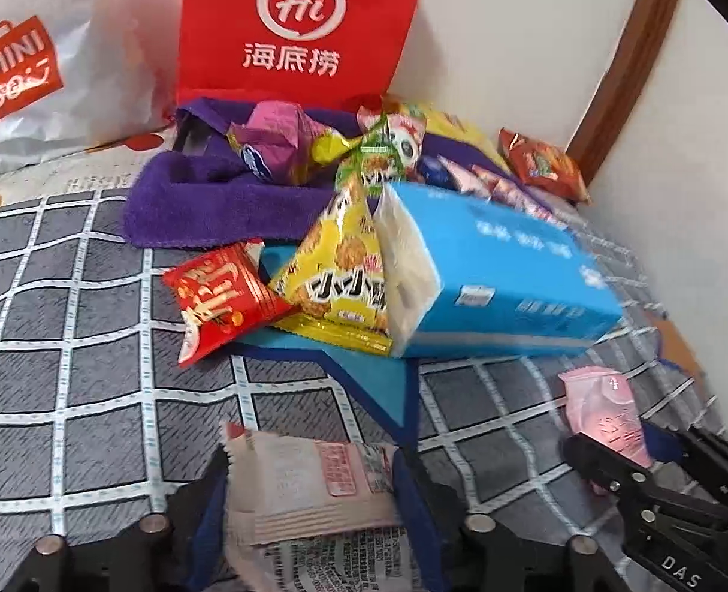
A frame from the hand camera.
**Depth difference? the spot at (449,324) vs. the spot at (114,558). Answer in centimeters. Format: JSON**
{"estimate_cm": 12.2}

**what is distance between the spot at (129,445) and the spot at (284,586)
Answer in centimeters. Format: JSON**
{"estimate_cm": 7.8}

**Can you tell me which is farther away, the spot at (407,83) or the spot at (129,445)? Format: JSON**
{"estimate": "spot at (407,83)"}

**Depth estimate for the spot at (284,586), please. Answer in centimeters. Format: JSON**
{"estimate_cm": 8.1}

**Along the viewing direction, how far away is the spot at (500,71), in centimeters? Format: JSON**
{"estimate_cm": 48.9}

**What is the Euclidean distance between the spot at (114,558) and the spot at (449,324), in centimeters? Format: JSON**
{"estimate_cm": 15.5}

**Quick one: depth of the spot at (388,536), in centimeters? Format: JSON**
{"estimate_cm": 10.1}

